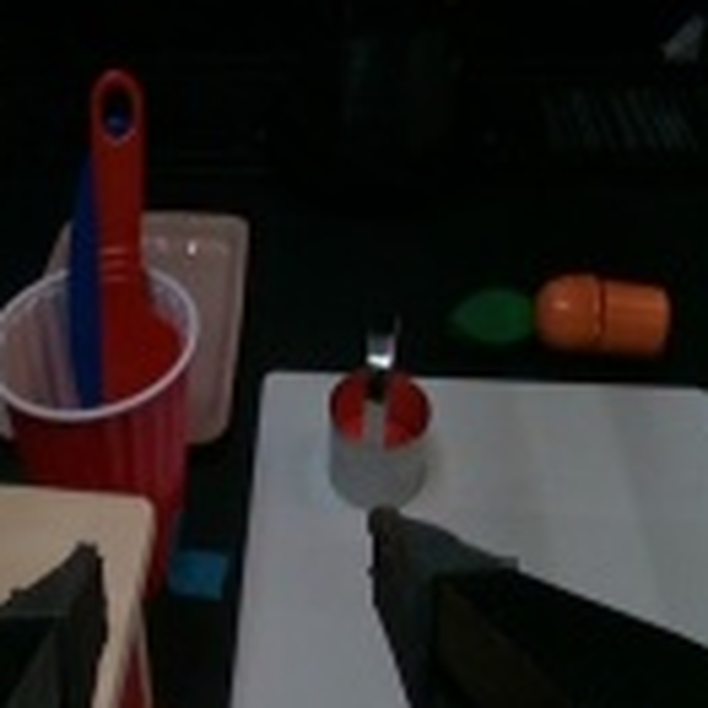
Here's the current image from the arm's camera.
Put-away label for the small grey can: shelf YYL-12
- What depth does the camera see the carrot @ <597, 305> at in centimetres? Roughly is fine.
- Estimated at 59 cm.
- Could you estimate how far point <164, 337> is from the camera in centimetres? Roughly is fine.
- 42 cm, roughly.
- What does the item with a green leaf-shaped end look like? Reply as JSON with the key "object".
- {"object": "toy carrot"}
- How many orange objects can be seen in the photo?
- There is one orange object.
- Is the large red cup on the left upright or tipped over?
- Upright
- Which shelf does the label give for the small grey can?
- Shelf YYL-12
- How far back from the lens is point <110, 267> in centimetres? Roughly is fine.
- Looks like 41 cm.
